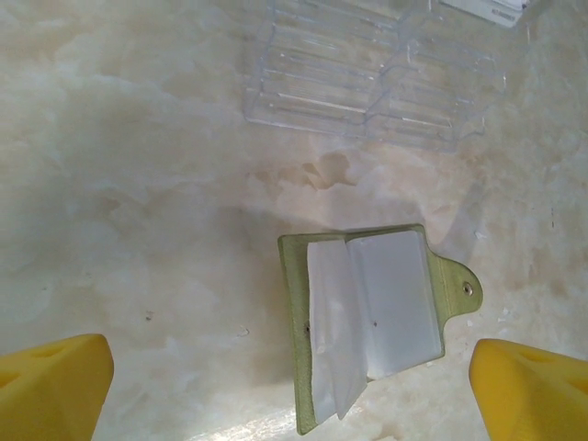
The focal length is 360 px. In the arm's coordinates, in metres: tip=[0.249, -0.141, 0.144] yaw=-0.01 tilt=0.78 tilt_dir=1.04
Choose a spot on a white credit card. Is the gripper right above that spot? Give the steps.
White credit card: at (505, 16)
Spot straight below the gripper: (189, 321)
Gap right in the picture ≈ 0.198 m
Gap up in the picture ≈ 0.218 m
Picture right, in the arm's axes = (cos(yaw), sin(yaw)) = (cos(-0.01), sin(-0.01)) = (1.000, -0.010)
Picture up, in the arm's axes = (-sin(yaw), cos(yaw)) = (0.010, 1.000)
Move = gap right * picture right + gap up * picture up = 0.198 * (1.000, -0.010) + 0.218 * (0.010, 1.000) = (0.200, 0.216) m
Target = tip + move = (0.249, -0.141) + (0.200, 0.216) = (0.449, 0.075) m
Distance to move = sqrt(0.200^2 + 0.216^2) = 0.294 m
Lined up (within 0.02 m)? 0.294 >= 0.02, so no
